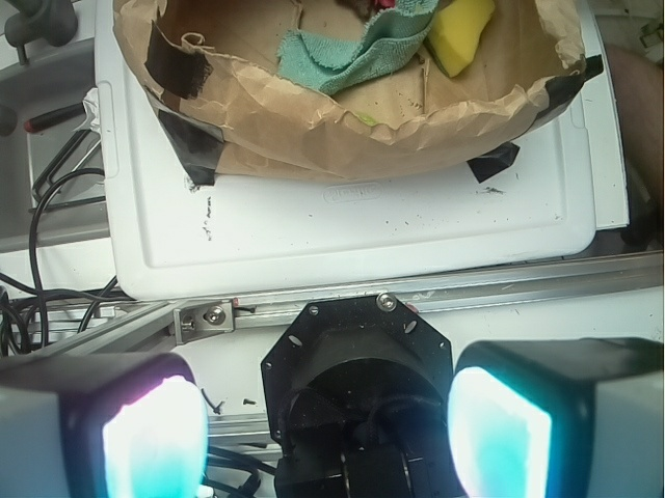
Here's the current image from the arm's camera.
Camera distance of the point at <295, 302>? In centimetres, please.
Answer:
27.5 cm.
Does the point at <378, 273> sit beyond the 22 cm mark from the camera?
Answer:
Yes.
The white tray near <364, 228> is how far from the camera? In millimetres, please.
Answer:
274 mm.
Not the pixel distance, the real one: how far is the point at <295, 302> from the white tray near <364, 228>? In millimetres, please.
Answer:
80 mm.
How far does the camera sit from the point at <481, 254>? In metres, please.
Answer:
0.272 m.
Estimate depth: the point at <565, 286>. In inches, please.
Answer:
10.9 in.
